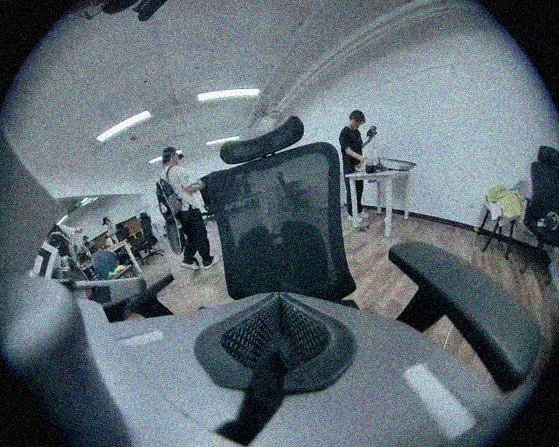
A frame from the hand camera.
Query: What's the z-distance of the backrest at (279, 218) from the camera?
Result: 0.44 metres
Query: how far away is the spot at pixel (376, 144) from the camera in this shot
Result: 1.69 metres
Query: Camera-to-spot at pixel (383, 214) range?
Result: 1.95 metres
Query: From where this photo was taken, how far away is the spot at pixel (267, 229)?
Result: 0.45 metres
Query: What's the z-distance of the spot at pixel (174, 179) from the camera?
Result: 1.25 metres
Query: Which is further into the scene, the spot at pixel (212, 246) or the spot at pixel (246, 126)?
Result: the spot at pixel (246, 126)
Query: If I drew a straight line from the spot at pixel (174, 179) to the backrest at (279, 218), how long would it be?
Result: 1.54 metres
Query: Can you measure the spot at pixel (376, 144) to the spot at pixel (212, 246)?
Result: 3.50 metres
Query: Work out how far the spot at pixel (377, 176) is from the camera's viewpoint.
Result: 1.18 metres
